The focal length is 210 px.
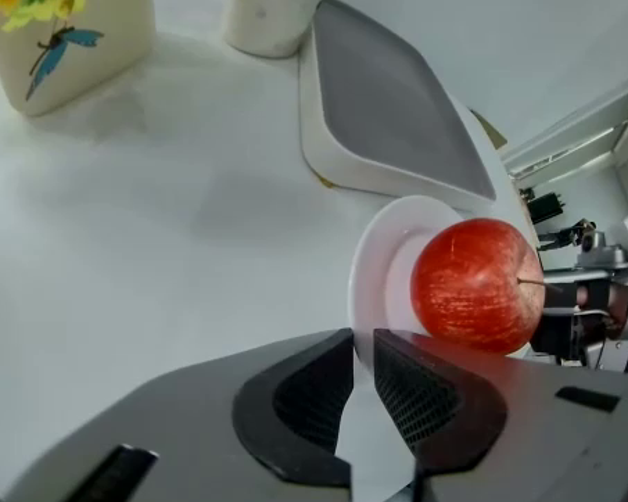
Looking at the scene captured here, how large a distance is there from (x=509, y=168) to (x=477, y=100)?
2.07 m

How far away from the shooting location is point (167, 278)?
9.3 centimetres

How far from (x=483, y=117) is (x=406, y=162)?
971 mm

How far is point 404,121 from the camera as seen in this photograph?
0.612 ft

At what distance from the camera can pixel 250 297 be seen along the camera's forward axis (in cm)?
10.6

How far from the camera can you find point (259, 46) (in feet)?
0.44

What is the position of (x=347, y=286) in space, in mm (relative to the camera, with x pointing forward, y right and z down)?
(134, 21, 23)

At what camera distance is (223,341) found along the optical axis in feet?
0.32

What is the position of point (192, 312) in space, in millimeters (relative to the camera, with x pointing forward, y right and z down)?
(94, -57, 29)

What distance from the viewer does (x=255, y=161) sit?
0.407 feet

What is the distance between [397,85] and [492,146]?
18.39 inches

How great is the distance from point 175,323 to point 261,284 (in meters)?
0.04

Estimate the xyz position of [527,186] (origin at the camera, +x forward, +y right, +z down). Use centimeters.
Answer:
(235.2, 363.8, -107.3)

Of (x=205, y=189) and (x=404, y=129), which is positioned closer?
(x=205, y=189)

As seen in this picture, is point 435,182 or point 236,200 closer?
point 236,200

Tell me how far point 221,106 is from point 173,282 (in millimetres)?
115

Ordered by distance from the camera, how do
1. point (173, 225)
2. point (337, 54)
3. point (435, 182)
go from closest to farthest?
point (173, 225), point (435, 182), point (337, 54)

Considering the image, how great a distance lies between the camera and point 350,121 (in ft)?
0.48

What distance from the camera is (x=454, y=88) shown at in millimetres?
505

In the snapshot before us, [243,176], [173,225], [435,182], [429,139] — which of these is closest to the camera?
[173,225]

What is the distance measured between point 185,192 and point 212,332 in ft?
0.23

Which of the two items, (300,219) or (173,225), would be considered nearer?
(173,225)

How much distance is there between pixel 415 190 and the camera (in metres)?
0.15
